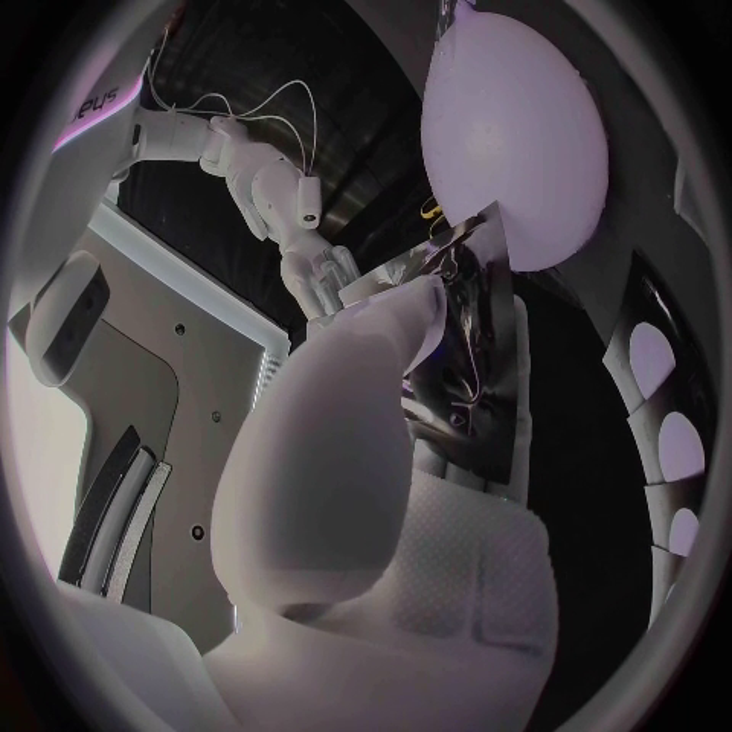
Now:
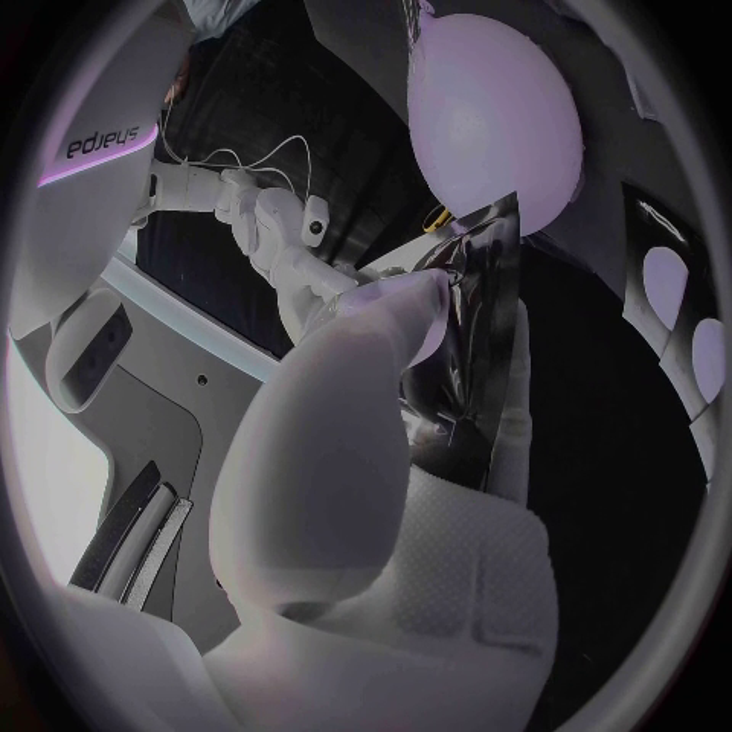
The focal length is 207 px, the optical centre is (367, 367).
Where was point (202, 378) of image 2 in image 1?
[180, 328]
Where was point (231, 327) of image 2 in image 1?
[212, 274]
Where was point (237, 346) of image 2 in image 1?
[217, 295]
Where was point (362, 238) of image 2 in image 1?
[358, 196]
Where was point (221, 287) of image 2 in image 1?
[205, 232]
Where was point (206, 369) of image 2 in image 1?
[185, 318]
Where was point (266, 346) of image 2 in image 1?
[247, 297]
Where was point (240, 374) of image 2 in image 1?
[219, 324]
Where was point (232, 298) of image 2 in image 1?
[215, 244]
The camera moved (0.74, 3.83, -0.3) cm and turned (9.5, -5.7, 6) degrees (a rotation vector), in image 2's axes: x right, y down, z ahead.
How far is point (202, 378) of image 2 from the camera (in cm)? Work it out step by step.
Same point in image 1: (180, 328)
Lens distortion: too large to triangulate
Depth by eye ~ 124.7 cm
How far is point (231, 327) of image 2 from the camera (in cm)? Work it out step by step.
Same point in image 1: (212, 274)
Lens distortion: too large to triangulate
Depth by eye ~ 157.5 cm
